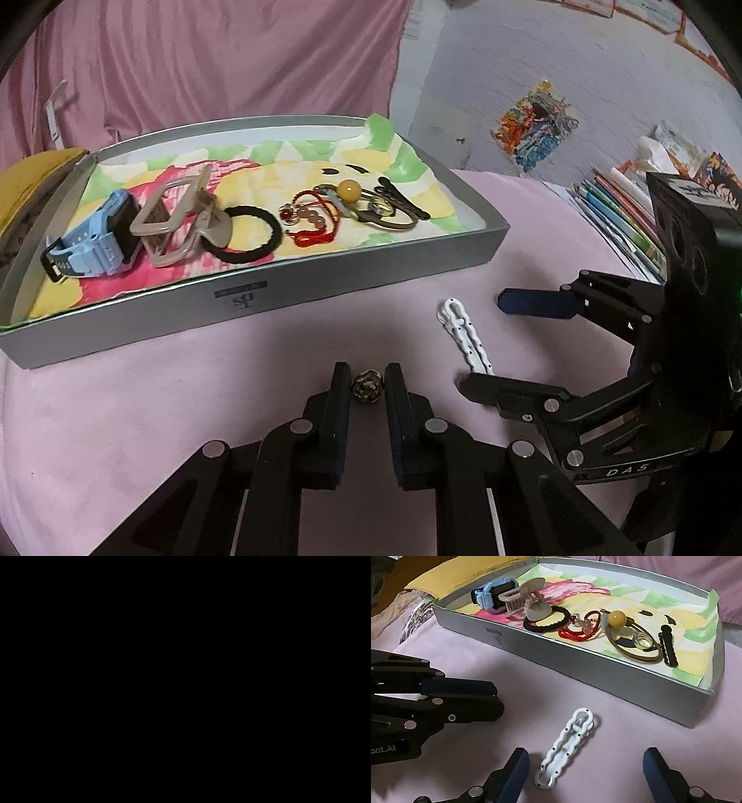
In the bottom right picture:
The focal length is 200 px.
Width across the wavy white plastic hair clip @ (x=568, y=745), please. approx. 1.5 centimetres
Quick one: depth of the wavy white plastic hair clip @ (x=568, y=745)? approx. 12.8 centimetres
